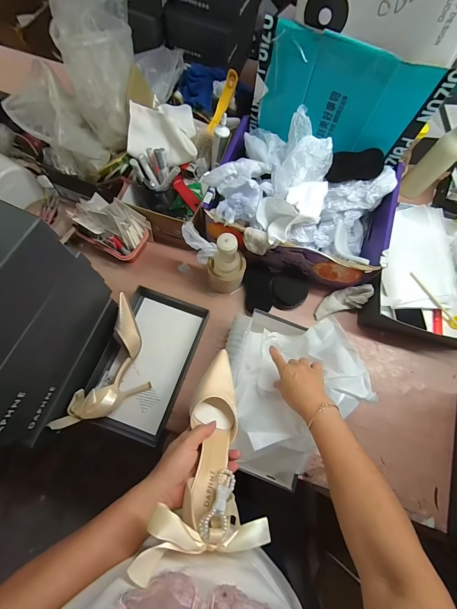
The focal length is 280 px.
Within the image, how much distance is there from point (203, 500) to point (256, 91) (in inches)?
30.72

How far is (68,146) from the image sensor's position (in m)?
0.590

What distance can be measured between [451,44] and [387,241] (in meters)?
0.316

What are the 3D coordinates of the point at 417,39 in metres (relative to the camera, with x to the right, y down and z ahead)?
(0.303, -0.424, 0.447)

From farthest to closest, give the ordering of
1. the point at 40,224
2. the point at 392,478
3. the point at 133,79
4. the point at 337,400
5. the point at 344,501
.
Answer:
the point at 133,79
the point at 392,478
the point at 337,400
the point at 344,501
the point at 40,224

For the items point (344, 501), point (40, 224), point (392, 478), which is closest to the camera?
point (40, 224)

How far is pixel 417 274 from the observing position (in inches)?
27.22

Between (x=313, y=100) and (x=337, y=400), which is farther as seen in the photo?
(x=313, y=100)

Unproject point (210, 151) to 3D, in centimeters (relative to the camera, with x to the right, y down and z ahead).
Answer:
(-4.6, -39.5, 72.2)

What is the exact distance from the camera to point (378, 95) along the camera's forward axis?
52.8 centimetres

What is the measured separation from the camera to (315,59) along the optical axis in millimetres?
526

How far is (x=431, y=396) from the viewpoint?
2.079ft

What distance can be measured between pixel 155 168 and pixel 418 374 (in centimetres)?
78.8

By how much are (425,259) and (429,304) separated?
0.375 feet

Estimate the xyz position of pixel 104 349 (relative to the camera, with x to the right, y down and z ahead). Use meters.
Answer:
(-0.266, 0.097, 0.598)

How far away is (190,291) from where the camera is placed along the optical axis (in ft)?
2.263

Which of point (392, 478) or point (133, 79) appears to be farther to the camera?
point (133, 79)

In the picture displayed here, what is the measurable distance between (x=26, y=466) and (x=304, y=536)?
1107mm

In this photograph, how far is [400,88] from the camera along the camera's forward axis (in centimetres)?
51.2

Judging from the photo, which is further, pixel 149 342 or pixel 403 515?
pixel 149 342

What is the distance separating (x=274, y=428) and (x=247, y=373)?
0.444 feet

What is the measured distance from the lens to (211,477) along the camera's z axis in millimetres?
381

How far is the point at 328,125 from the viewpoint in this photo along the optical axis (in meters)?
0.613
